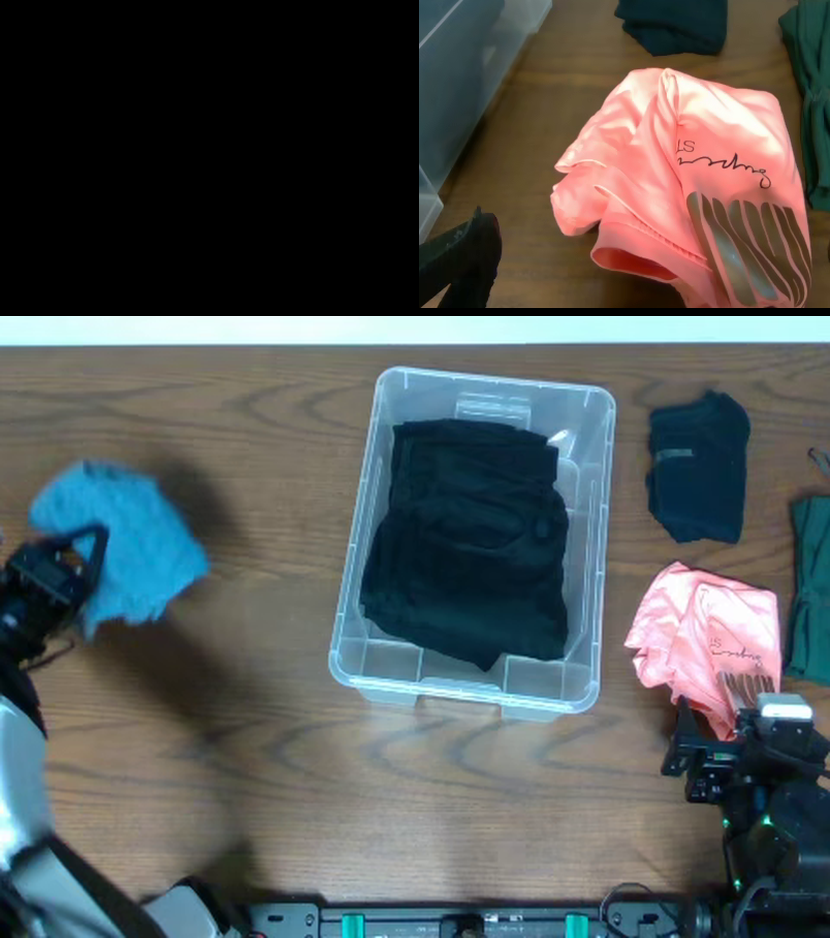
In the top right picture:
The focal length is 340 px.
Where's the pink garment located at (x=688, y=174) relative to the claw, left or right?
Pretty sure it's right.
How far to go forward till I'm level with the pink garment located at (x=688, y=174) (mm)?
69mm in the pointing direction.
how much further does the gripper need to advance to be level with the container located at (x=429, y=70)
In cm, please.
Roughly 12.2cm ahead of the tips.
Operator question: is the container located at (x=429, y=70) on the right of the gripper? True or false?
false
